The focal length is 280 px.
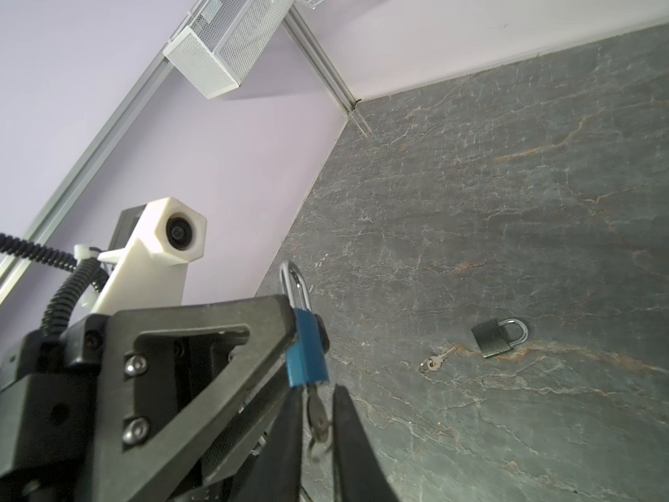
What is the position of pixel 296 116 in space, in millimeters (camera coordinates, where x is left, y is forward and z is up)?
(100, 713, 327)

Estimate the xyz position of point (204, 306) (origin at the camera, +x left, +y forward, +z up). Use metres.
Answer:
(0.052, 0.109, -0.021)

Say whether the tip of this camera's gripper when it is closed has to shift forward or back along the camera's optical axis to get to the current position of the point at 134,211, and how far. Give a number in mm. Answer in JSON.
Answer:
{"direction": "forward", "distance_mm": 70}

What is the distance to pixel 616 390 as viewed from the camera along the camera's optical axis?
26.5 cm

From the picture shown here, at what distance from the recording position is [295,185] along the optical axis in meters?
0.74

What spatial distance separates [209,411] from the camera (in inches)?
3.65

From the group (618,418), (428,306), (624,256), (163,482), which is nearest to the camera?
(163,482)

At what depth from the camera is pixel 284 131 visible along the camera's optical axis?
0.70 m

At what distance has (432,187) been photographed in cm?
48.2

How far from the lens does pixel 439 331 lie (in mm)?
373

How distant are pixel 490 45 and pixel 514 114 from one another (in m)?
0.16

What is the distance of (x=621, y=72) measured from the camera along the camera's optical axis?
14.99 inches

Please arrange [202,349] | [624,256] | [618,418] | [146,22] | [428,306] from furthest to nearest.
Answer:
[146,22]
[428,306]
[624,256]
[618,418]
[202,349]

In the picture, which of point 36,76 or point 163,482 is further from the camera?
point 36,76

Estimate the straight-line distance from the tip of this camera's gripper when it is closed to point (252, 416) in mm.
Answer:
33

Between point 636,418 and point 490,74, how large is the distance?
0.50 m

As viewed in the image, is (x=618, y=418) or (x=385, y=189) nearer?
(x=618, y=418)

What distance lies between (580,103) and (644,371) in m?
0.32

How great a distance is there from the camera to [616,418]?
258mm

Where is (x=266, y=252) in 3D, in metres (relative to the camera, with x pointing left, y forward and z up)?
(0.177, 0.716, -0.002)

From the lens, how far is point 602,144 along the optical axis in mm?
356

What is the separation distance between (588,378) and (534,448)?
0.08 m

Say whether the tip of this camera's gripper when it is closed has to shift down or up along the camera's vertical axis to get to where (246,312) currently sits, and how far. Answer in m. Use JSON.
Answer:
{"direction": "up", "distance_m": 0.026}

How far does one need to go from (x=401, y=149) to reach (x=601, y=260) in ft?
1.17

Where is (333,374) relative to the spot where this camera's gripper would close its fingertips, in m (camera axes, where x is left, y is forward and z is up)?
(-0.004, 0.341, -0.128)

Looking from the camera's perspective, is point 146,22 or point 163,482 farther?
point 146,22

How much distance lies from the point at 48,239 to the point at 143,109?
26.0 centimetres
